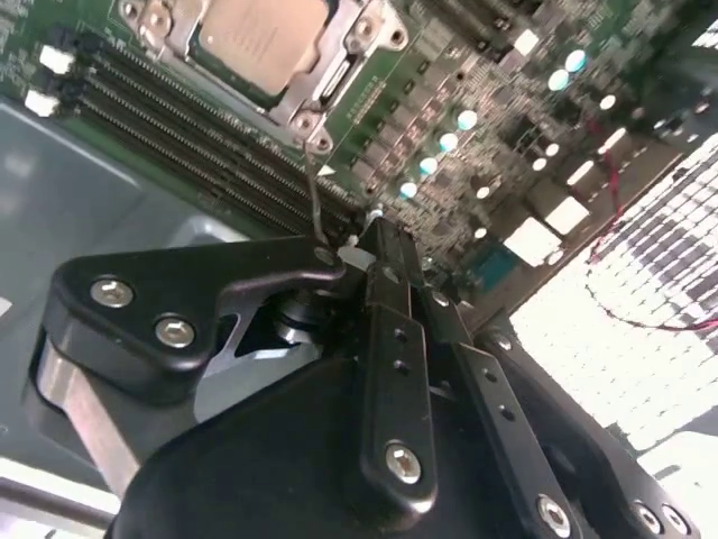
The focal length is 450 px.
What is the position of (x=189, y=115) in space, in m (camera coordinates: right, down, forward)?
(-0.077, -0.070, 0.203)

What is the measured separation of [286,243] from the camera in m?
0.108

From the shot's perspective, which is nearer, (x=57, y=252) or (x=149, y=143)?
(x=149, y=143)

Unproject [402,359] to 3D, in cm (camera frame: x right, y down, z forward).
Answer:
(0.9, 1.8, 8.5)

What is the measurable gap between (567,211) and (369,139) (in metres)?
0.097

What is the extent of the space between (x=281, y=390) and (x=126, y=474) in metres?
0.025

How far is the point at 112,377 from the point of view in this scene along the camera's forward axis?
0.067 metres

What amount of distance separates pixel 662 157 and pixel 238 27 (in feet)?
0.609

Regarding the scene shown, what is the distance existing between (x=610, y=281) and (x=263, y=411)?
0.847 feet

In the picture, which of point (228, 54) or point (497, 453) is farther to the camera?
point (228, 54)

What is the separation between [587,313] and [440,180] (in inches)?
5.49

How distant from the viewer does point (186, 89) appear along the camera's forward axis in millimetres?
197

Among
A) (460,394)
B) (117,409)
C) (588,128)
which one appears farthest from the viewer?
(588,128)

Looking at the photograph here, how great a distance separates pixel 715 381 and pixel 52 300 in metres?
0.395

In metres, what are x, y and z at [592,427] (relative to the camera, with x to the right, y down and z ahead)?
(0.051, 0.035, 0.095)

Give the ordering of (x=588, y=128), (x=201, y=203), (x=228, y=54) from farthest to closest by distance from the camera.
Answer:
(x=201, y=203) → (x=588, y=128) → (x=228, y=54)

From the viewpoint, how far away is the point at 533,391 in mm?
103

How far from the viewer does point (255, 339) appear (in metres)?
0.106

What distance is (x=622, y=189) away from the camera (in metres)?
0.198

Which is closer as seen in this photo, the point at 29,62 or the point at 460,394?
the point at 460,394

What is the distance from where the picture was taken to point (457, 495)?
69mm

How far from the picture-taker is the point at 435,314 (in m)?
0.116

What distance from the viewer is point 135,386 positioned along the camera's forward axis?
2.63 inches
